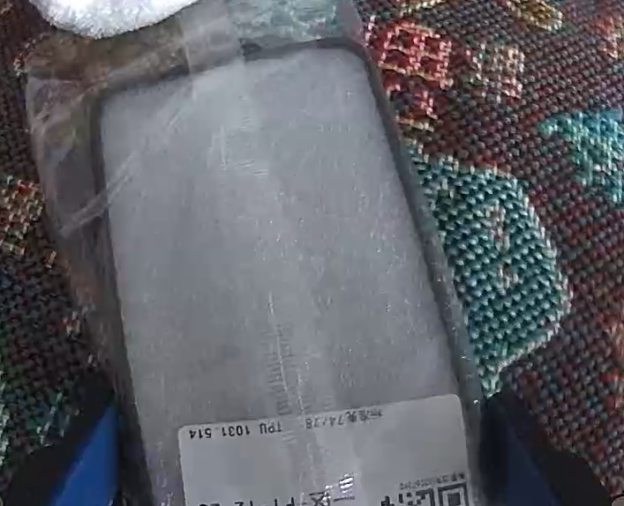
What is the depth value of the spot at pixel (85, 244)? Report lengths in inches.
4.9 in
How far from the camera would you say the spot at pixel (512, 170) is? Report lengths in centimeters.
13.3 cm
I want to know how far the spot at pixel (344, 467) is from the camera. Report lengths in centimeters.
10.0 cm
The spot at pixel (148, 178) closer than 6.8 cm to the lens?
no
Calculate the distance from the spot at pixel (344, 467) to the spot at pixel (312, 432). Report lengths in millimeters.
9 mm
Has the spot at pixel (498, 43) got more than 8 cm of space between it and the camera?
yes
